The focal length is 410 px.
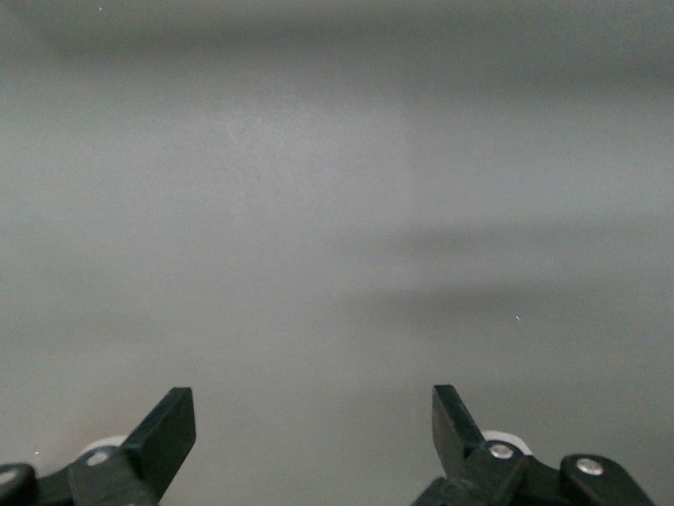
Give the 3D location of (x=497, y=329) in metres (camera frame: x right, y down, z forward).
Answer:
(0.203, 0.093, 0.525)

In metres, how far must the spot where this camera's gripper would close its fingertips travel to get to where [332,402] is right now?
0.421

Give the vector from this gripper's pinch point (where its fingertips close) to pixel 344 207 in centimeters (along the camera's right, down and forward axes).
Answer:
(1.6, -12.4, 33.8)

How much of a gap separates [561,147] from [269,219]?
14.12 inches

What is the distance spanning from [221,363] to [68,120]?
1.192ft

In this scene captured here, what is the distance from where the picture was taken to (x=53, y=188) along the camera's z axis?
0.520 metres

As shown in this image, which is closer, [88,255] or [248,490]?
[88,255]

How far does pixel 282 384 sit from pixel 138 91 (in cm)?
41.5

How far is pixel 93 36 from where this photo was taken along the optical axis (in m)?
0.477

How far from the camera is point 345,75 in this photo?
47.0 centimetres

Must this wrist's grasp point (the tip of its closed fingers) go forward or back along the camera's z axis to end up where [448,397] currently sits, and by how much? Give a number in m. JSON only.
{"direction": "back", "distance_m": 0.029}

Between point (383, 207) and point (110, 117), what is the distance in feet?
1.158

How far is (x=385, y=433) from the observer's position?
0.568 meters

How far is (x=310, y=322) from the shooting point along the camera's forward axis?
53.8 centimetres

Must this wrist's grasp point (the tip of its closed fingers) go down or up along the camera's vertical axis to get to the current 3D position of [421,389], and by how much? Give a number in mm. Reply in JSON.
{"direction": "down", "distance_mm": 116}

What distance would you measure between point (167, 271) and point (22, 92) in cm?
27.6

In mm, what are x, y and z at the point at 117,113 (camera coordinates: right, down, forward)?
(-272, -176, 495)

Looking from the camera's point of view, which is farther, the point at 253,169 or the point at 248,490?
the point at 248,490

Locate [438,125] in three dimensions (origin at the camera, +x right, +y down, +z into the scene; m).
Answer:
(0.115, -0.154, 0.475)

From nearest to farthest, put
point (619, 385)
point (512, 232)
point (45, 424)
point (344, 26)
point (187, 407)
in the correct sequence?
point (187, 407)
point (344, 26)
point (512, 232)
point (619, 385)
point (45, 424)

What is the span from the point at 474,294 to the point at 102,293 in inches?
19.37

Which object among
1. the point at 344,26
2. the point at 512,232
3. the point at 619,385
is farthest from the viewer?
the point at 619,385

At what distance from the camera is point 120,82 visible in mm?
487

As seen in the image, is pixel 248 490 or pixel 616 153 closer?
pixel 616 153

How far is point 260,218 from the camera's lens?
51.2cm

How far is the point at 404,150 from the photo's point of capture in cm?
48.4

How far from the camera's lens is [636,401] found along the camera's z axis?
0.535 metres
